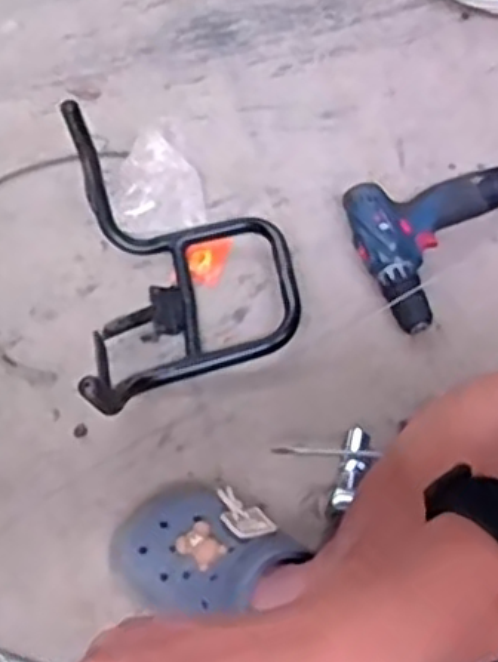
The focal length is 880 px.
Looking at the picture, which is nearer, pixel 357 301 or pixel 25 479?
pixel 25 479

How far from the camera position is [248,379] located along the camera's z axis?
0.917 m

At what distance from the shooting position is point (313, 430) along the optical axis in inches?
34.75

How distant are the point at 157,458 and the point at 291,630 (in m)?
0.599

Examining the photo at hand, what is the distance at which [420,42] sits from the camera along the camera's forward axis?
115.3cm

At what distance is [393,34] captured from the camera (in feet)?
3.805

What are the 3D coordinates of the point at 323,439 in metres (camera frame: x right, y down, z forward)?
(0.075, 0.107, 0.877)

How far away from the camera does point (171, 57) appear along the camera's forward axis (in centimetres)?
114.8

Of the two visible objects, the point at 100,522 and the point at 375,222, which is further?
the point at 375,222

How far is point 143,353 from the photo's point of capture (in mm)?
924

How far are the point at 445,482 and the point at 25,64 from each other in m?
0.979

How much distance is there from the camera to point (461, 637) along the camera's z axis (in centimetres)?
28.4

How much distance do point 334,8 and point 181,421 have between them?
2.078 ft

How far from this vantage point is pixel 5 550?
83.5cm

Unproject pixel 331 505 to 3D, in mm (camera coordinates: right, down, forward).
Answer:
(76, 160, 814)

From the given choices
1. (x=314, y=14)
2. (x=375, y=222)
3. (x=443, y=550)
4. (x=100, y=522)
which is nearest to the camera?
(x=443, y=550)

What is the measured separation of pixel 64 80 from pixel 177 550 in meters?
0.645

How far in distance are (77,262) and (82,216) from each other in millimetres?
54

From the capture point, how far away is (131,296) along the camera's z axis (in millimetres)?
959

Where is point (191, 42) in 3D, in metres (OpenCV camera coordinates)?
(-0.074, -0.378, 1.159)

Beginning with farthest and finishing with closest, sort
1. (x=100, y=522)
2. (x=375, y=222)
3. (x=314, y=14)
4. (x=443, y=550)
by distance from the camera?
(x=314, y=14) → (x=375, y=222) → (x=100, y=522) → (x=443, y=550)

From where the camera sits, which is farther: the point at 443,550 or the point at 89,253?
the point at 89,253

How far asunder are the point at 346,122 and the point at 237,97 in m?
0.143
